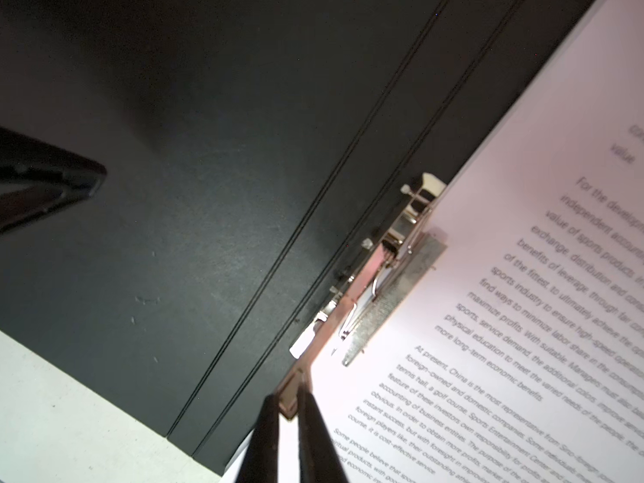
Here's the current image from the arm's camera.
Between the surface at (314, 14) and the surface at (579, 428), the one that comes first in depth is the surface at (314, 14).
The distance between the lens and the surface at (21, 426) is 7.2 inches.
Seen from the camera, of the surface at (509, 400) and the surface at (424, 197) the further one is the surface at (509, 400).
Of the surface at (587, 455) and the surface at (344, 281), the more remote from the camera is the surface at (587, 455).
